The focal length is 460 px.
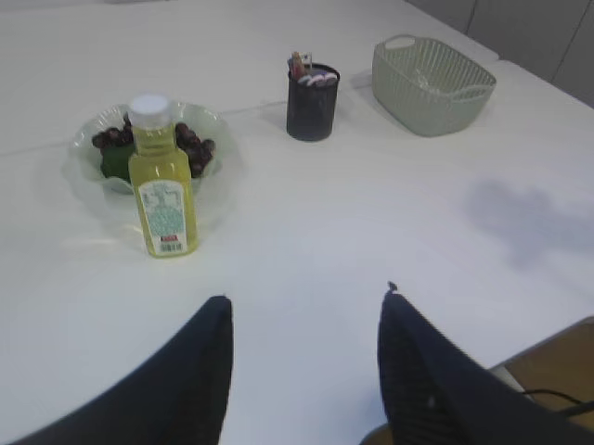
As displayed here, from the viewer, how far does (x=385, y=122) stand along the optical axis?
2.673 ft

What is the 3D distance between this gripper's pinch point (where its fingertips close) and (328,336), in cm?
39.1

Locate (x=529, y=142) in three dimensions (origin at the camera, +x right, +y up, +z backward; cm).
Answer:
(40.2, 11.2, -79.7)

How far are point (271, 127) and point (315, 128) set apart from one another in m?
0.083

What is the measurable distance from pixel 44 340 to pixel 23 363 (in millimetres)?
28

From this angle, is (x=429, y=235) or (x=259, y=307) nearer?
(x=259, y=307)

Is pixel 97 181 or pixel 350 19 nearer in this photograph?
pixel 97 181

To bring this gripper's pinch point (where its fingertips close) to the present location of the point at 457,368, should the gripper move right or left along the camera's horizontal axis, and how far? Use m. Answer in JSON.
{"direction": "right", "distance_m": 0.026}

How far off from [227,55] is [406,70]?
1.218 ft

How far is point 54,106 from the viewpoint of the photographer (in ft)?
2.585

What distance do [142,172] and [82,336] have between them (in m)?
0.182

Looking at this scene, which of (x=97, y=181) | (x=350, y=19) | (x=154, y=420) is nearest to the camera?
(x=154, y=420)

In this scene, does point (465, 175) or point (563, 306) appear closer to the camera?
point (563, 306)

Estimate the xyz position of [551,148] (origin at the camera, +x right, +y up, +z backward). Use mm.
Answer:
(435, 99, -787)

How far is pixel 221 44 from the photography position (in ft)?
3.294

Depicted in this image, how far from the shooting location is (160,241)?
53.4 centimetres

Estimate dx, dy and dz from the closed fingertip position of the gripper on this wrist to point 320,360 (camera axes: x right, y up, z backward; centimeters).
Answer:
(2.2, -12.7, -35.3)

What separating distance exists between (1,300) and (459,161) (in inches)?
25.92

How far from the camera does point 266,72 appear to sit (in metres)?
0.923

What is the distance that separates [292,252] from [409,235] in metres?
0.162

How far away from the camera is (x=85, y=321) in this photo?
1.612 feet

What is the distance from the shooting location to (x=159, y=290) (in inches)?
20.68

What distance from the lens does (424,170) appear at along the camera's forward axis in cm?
72.1

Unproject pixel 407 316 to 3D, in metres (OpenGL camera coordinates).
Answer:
(0.025, -0.025, -0.104)

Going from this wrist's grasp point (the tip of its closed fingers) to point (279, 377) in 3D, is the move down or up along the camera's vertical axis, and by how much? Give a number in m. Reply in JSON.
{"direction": "down", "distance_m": 0.139}

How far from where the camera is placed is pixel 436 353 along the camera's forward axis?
0.288 ft

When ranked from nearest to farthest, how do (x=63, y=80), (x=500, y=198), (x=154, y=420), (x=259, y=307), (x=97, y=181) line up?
(x=154, y=420), (x=259, y=307), (x=97, y=181), (x=500, y=198), (x=63, y=80)
